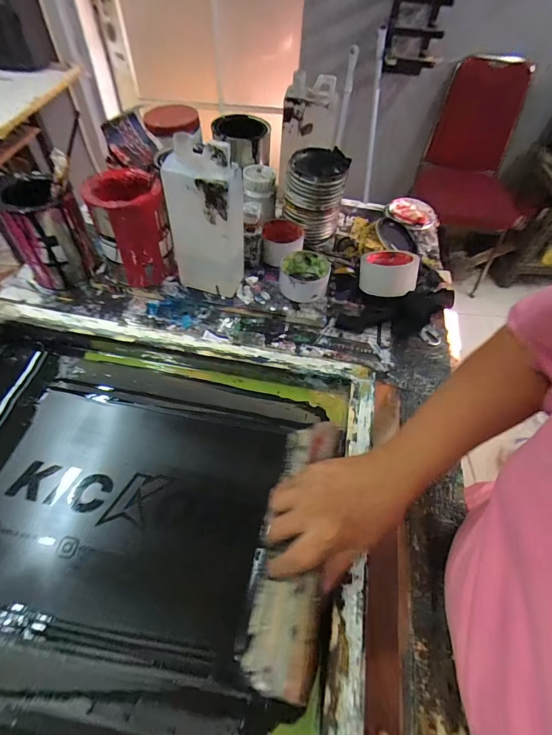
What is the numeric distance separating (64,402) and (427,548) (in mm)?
489

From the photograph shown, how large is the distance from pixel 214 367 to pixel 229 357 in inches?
1.36

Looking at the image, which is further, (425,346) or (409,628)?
(425,346)

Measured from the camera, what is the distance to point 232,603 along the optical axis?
372 mm

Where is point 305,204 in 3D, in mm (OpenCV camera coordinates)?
(52, -287, 639)

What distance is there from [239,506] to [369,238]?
527 mm

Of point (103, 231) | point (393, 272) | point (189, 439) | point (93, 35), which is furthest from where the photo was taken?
point (93, 35)

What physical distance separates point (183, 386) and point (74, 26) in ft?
6.164

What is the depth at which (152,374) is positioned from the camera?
1.709ft

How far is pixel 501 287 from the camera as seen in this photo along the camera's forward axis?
1.991 m

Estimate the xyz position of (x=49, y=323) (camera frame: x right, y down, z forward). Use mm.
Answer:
(-324, -63, 519)

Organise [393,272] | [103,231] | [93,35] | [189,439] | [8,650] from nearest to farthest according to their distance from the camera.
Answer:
1. [8,650]
2. [189,439]
3. [103,231]
4. [393,272]
5. [93,35]

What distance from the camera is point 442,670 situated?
0.344m

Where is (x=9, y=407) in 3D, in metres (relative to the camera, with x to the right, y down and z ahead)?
(-0.354, 0.053, 0.482)

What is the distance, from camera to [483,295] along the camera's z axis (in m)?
1.996

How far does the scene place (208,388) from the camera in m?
0.517

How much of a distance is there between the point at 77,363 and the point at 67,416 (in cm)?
8.9

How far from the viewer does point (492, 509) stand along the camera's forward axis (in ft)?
0.973

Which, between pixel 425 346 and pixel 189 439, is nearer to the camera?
pixel 189 439

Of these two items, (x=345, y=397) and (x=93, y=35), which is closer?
(x=345, y=397)

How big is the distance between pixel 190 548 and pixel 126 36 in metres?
2.176

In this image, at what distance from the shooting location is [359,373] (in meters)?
0.491

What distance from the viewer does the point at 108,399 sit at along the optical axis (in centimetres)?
49.4
